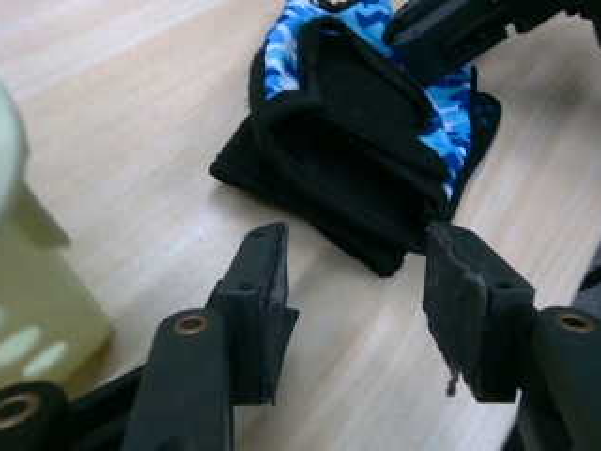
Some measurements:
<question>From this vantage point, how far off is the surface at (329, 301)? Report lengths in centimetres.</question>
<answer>Estimated at 12.9 centimetres.</answer>
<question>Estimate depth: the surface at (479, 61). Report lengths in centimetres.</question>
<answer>20.2 centimetres.</answer>
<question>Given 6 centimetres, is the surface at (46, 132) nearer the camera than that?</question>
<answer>No</answer>
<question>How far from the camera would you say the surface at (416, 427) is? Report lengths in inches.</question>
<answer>Roughly 4.5 inches from the viewpoint.</answer>
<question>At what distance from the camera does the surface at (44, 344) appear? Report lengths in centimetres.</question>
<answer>The camera is 8.5 centimetres from the surface at (44, 344).</answer>
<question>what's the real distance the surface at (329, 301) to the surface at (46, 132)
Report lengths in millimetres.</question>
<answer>Looks like 114 millimetres.</answer>
